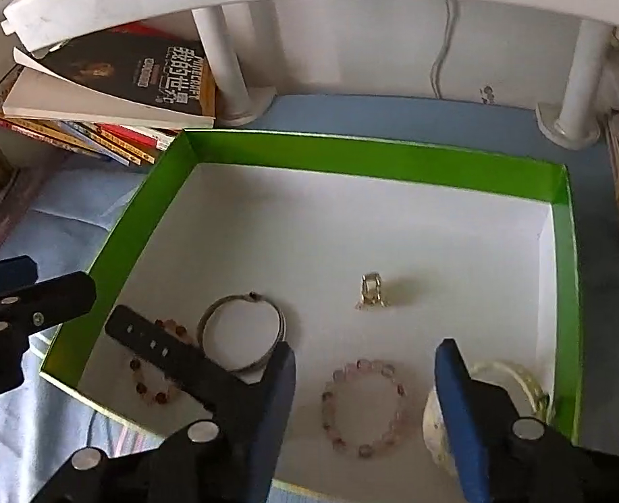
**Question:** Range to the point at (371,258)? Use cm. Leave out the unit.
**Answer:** 28.4

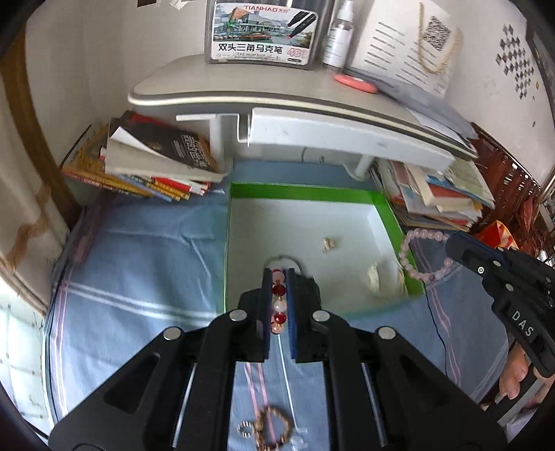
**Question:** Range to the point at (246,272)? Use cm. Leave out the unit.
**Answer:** 30.4

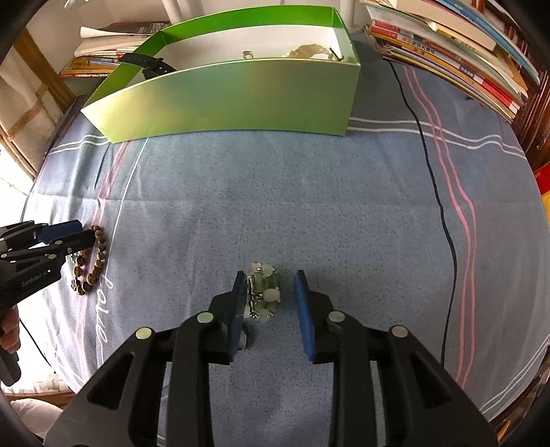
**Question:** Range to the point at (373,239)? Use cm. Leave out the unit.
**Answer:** 13.4

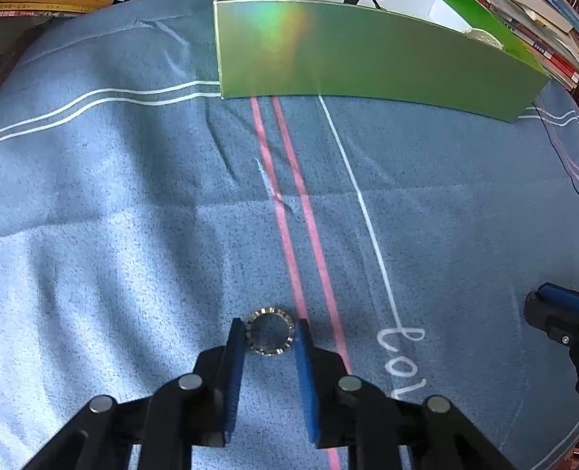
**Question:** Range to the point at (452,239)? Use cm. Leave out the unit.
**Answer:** 15.7

